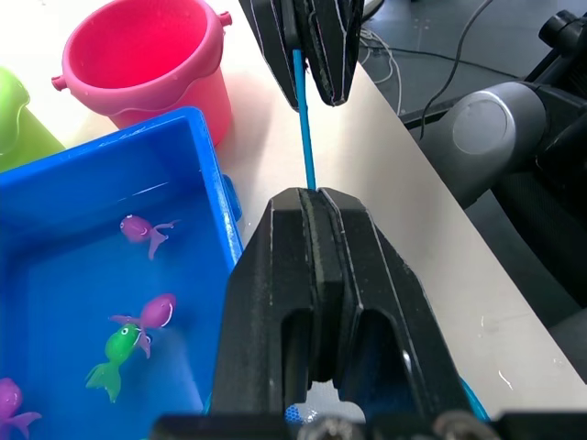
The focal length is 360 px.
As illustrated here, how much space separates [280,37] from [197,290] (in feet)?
0.558

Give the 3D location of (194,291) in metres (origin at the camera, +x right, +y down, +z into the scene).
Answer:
(-0.063, 0.046, 0.236)

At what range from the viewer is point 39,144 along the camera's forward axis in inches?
11.32

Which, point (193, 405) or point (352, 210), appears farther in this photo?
point (193, 405)

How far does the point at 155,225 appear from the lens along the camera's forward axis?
270 millimetres

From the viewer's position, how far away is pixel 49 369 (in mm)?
223

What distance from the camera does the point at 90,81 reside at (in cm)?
27.3

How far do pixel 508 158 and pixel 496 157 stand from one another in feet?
0.043

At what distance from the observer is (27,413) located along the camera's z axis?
0.683ft

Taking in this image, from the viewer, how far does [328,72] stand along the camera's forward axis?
116 mm

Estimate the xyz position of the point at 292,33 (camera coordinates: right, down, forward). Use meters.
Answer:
(0.000, -0.058, 0.112)

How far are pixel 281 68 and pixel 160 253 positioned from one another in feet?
0.583

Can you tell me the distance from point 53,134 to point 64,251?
0.142m

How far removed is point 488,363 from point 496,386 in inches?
0.49

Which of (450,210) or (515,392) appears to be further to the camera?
(450,210)

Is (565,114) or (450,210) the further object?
(565,114)

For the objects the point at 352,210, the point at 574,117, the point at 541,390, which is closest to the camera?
the point at 352,210

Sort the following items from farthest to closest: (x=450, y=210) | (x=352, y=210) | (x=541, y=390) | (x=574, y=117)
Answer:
(x=574, y=117) > (x=450, y=210) > (x=541, y=390) > (x=352, y=210)

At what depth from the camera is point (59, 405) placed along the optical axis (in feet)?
0.688

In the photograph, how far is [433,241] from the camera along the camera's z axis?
258mm

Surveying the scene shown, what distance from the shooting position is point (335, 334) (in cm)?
6.1

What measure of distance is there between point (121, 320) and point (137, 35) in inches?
9.30

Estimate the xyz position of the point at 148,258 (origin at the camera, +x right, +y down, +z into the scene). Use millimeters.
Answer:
(-101, 27, 253)
